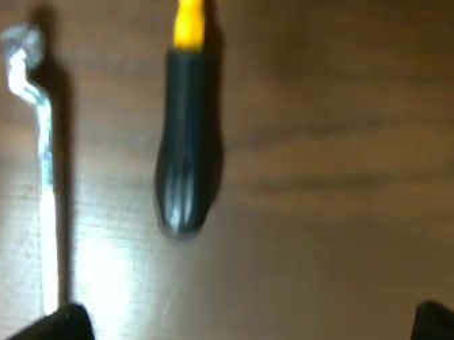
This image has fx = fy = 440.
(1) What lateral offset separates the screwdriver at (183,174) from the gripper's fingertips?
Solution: 0.024 m left
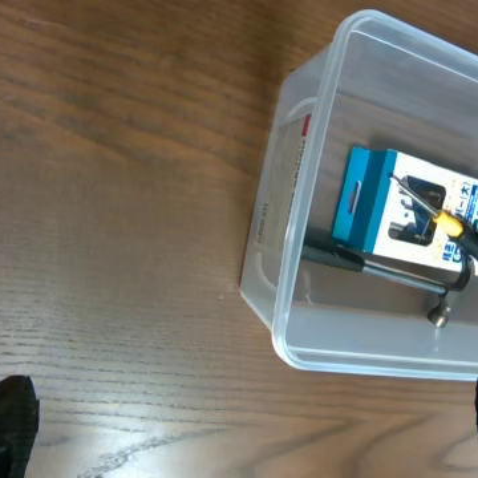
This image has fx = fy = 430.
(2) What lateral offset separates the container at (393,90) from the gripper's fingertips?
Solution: 0.087 m right
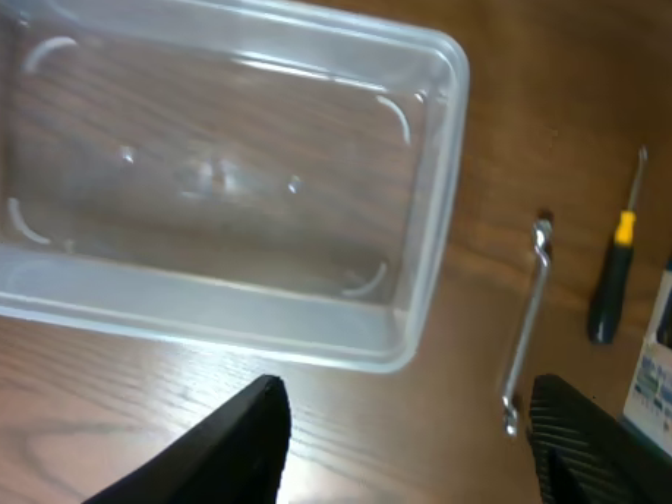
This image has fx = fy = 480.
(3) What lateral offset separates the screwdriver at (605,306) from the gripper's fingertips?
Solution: 0.148 m right
